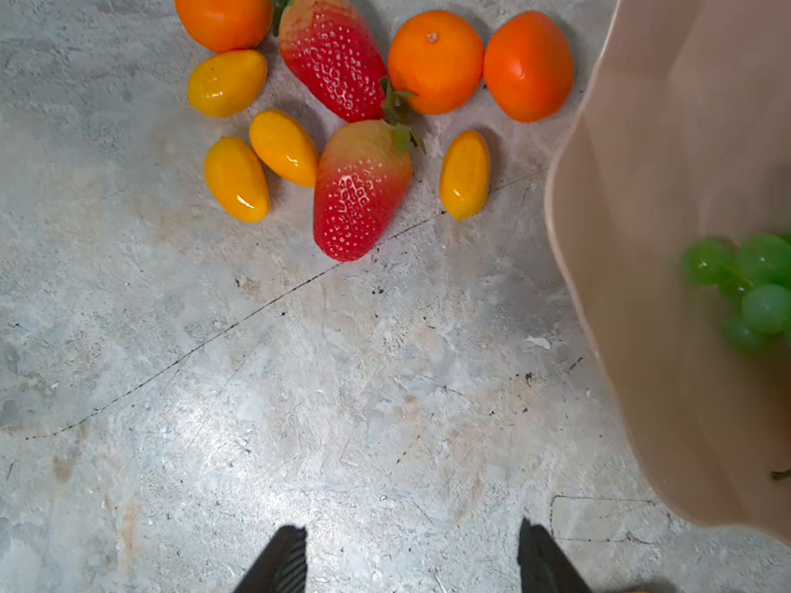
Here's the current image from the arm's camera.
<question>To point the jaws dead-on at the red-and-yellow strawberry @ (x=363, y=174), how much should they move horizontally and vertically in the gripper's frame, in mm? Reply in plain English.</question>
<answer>In gripper coordinates, pointing the fingers straight at the red-and-yellow strawberry @ (x=363, y=174) calls for a shift of 16 millimetres left and 38 millimetres up.</answer>
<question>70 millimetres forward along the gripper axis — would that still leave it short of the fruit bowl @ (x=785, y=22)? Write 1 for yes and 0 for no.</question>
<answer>1</answer>
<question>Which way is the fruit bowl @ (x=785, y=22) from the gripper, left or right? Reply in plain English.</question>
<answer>In this image, the fruit bowl @ (x=785, y=22) sits on the gripper's right.</answer>
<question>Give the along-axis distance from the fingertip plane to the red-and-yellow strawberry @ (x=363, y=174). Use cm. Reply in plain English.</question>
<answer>In the gripper's forward direction, the gap from the tips to the red-and-yellow strawberry @ (x=363, y=174) measures 13.7 centimetres.</answer>
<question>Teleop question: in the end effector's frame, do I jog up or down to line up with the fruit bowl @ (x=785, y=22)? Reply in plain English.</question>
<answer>For pointing at the fruit bowl @ (x=785, y=22), the required vertical shift in the gripper's own frame is up.</answer>
